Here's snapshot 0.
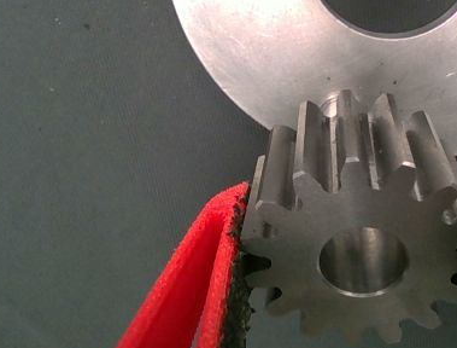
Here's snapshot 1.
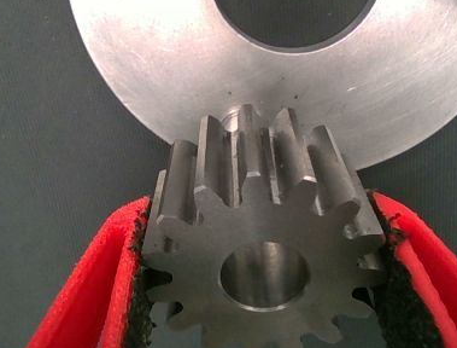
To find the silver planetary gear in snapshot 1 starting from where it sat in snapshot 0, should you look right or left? left
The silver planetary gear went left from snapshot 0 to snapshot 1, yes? yes
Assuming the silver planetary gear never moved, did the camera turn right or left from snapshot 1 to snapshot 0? left
